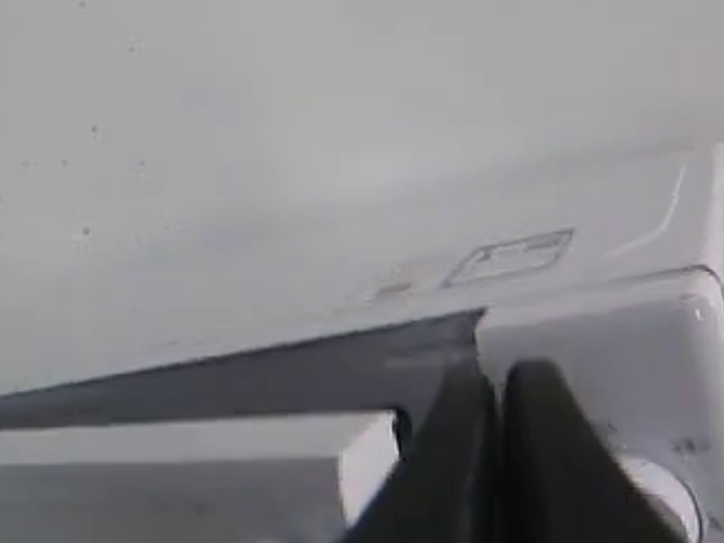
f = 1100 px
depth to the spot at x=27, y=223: 30.7 in.
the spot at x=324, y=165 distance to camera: 27.2 in.
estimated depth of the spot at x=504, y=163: 25.6 in.
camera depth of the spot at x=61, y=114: 29.2 in.
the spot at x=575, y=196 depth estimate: 21.6 in.
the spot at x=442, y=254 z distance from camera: 19.5 in.
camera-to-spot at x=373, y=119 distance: 26.3 in.
